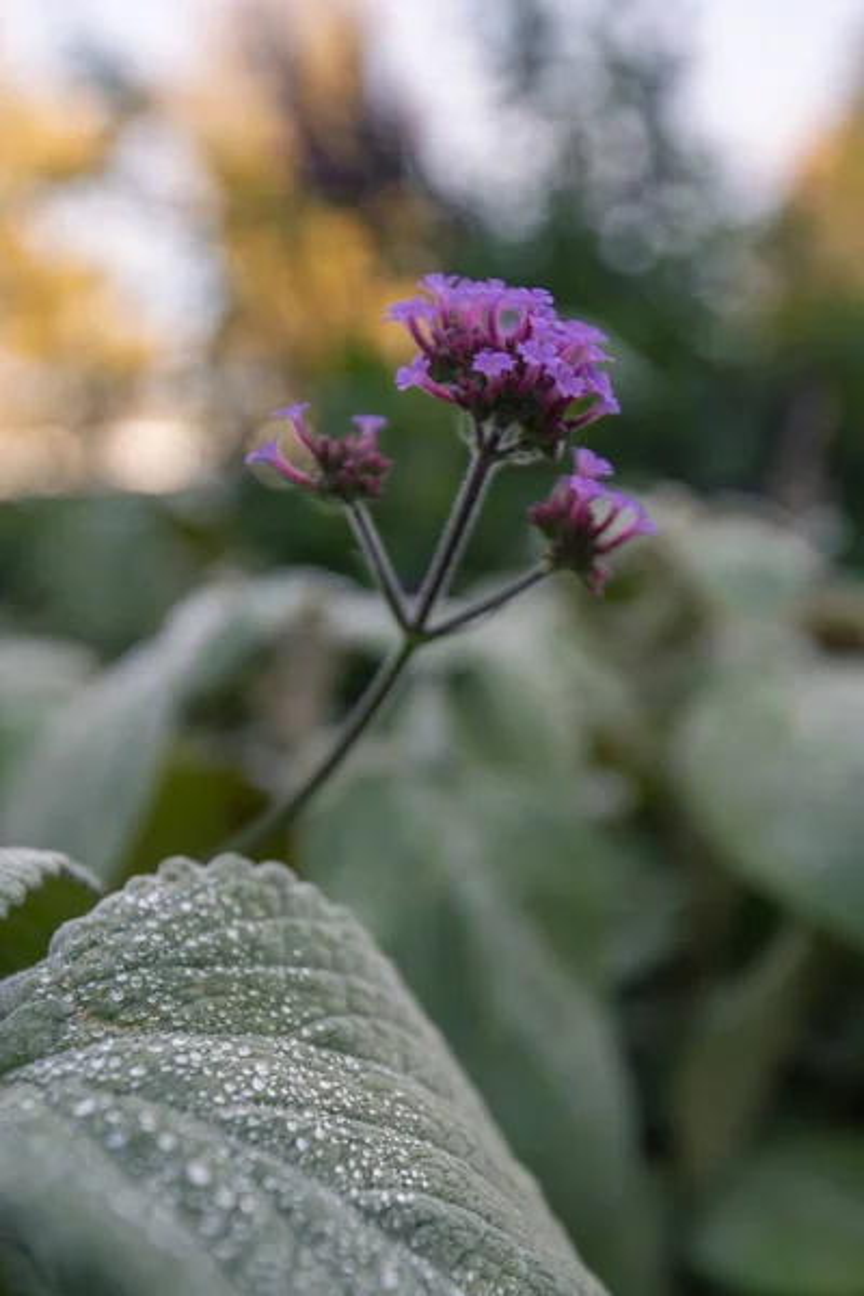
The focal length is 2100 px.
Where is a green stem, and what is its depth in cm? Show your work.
Location: (409, 633)
Edges: (249, 849), (491, 439)
Size in pixels = √((491 - 249)² + (849 - 439)²) = 476 px
Real size ≈ 5.4 cm
Depth = focal length × real size / size in pixels = 2100 × 5.4 / 476 = 23.8 cm
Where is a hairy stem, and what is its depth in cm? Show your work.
Location: (329, 757)
Edges: (249, 849), (417, 642)
Size in pixels = √((417 - 249)² + (849 - 642)²) = 267 px
Real size ≈ 3.1 cm
Depth = focal length × real size / size in pixels = 2100 × 3.1 / 267 = 24.4 cm
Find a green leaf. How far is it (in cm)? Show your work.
Location: (502, 973)
Edges: (394, 761), (653, 1288)
Size in pixels = √((653 - 394)² + (1288 - 761)²) = 587 px
Real size ≈ 10.3 cm
Depth = focal length × real size / size in pixels = 2100 × 10.3 / 587 = 36.8 cm
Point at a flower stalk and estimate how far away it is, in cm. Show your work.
Location: (515, 426)
Edges: (247, 849), (549, 297)
Size in pixels = √((549 - 247)² + (849 - 297)²) = 629 px
Real size ≈ 6.9 cm
Depth = focal length × real size / size in pixels = 2100 × 6.9 / 629 = 23.0 cm
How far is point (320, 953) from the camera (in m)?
0.23
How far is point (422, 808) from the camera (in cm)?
39.0
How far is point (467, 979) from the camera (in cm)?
36.2
